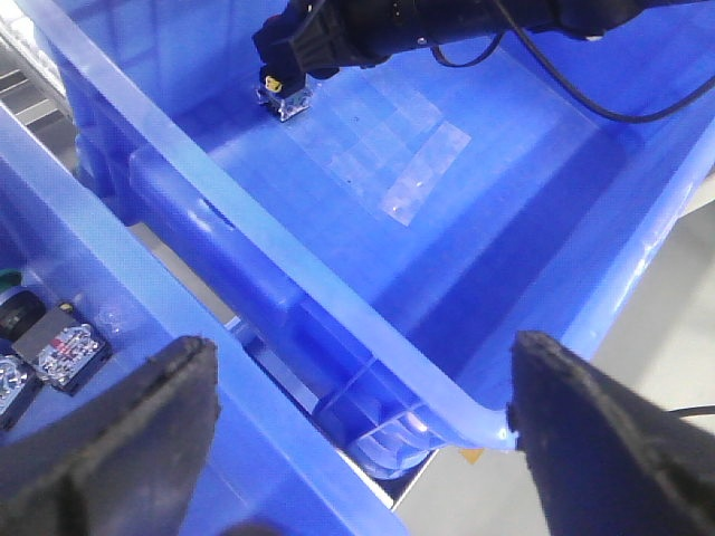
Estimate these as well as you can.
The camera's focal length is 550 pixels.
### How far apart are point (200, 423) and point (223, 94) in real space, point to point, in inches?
Roughly 16.9 inches in a straight line.

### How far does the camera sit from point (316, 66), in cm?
It's about 37.8 centimetres away.

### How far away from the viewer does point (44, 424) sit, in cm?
Around 32.3 centimetres.

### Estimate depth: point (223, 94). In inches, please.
19.3 inches, roughly.

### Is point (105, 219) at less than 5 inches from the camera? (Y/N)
N.

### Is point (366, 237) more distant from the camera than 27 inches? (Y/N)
N.

